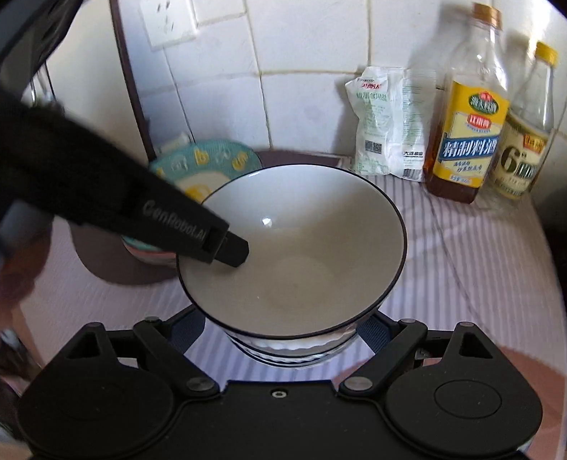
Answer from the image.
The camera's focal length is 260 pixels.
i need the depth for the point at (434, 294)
227 mm.

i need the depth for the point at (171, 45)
324 mm.

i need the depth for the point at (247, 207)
162 mm.

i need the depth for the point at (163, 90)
392 mm.

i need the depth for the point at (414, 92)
283 mm.

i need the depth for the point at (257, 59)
323 mm.

